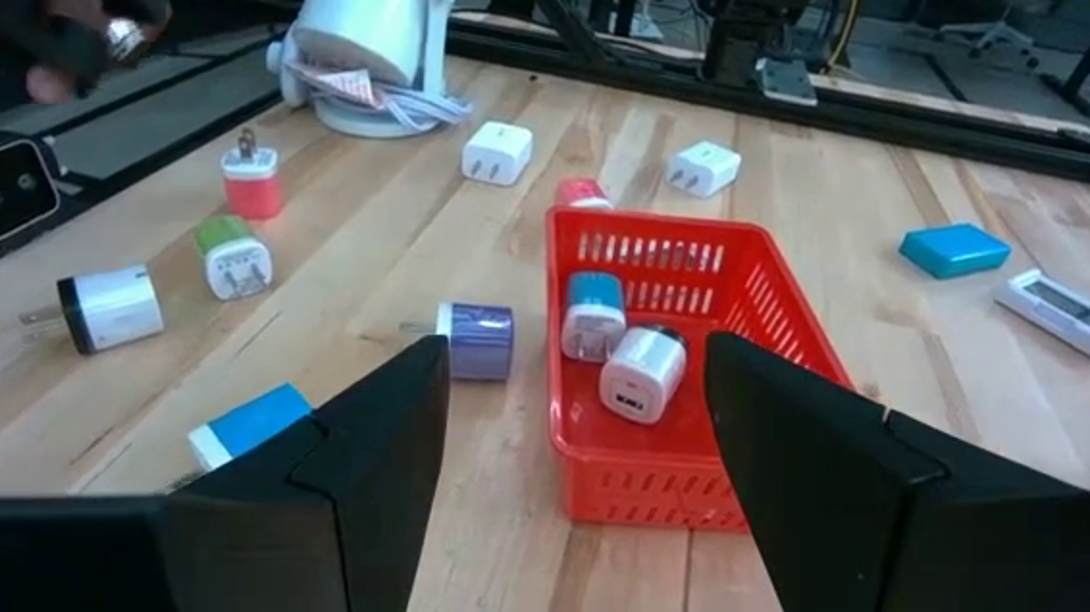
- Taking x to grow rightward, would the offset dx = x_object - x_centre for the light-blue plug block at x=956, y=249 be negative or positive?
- Positive.
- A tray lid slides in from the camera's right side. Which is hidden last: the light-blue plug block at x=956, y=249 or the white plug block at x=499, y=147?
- The white plug block.
